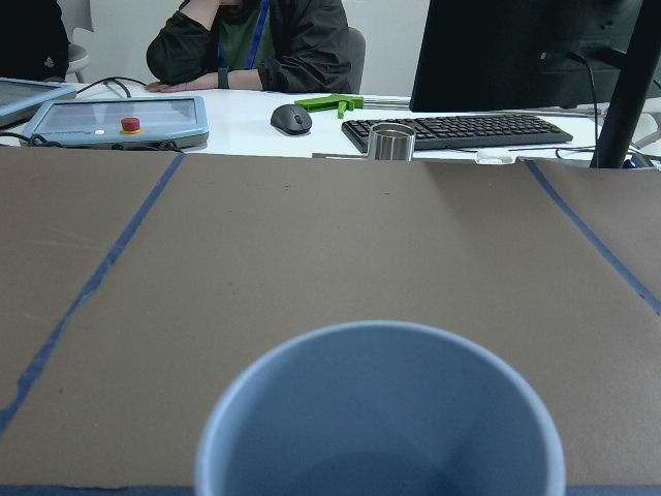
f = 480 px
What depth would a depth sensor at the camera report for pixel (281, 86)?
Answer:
1160 mm
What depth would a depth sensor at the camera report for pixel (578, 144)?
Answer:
941 mm
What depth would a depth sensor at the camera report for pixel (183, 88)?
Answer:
1130 mm
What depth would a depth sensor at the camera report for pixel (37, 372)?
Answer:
265 mm
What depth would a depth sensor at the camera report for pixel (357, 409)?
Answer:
183 mm
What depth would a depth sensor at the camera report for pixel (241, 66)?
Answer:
1234 mm
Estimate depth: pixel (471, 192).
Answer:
497 mm
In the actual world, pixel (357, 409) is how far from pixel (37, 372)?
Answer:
192 mm
